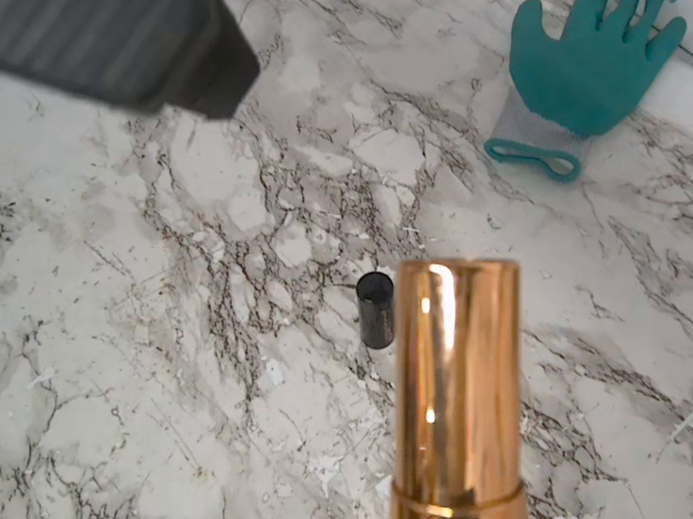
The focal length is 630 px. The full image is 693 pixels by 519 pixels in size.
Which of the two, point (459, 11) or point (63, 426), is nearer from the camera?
point (63, 426)

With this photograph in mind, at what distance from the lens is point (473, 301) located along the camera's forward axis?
71 mm

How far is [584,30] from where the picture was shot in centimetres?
48.2

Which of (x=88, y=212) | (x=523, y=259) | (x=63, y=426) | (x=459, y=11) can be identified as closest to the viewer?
(x=63, y=426)

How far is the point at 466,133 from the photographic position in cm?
44.8

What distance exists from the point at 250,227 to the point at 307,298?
64 mm

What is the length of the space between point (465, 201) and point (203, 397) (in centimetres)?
19.6

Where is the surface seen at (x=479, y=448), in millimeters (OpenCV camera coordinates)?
(16, 20, 71)

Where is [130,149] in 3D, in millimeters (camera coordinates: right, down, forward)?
(-141, -69, 456)

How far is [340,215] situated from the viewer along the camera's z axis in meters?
0.414

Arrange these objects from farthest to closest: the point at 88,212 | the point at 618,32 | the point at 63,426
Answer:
1. the point at 618,32
2. the point at 88,212
3. the point at 63,426

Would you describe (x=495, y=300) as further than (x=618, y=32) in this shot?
No

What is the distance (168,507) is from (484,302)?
29.1 cm

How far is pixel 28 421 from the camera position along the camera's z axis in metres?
0.353

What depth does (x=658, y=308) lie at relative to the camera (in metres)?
0.359

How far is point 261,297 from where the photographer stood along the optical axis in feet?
1.261

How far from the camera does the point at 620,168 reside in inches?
16.53

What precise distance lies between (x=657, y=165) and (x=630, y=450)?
201mm

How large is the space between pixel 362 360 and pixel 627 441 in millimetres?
149

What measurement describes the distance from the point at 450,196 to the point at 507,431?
0.352 m

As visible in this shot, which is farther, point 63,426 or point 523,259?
point 523,259

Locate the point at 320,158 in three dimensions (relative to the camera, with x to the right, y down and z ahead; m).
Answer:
(-0.014, -0.065, 0.442)

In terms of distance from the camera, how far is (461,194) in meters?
0.416
